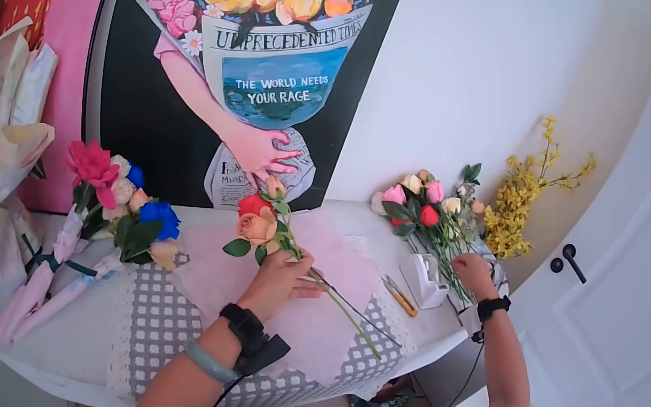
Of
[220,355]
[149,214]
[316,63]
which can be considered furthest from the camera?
[316,63]

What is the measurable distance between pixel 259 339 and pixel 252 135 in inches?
12.74

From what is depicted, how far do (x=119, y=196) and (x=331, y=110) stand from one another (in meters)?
0.375

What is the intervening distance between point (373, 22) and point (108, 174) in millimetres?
466

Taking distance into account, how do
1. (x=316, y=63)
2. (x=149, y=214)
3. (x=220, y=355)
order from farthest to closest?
(x=316, y=63)
(x=149, y=214)
(x=220, y=355)

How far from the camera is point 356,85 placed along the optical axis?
45.5 cm

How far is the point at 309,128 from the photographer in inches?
18.91

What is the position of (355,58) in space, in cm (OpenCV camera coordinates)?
(4.8, -25.0, 42.4)

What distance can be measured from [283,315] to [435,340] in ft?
0.944

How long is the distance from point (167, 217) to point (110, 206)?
3.40 inches

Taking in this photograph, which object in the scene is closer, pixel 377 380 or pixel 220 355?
pixel 220 355

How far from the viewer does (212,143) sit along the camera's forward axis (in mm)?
433

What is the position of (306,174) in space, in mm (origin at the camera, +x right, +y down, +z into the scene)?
(-37, -56, 534)

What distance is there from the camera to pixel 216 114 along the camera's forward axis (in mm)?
407

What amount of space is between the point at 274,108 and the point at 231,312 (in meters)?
0.319

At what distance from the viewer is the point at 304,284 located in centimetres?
39.2

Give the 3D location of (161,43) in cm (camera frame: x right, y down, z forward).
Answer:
(-25.2, -23.6, 30.5)

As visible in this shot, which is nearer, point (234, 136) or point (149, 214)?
point (149, 214)

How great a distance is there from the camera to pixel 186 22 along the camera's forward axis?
30.3 centimetres

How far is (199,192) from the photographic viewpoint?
0.479m

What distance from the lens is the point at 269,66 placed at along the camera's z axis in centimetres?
39.1

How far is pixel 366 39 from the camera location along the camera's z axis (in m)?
0.411
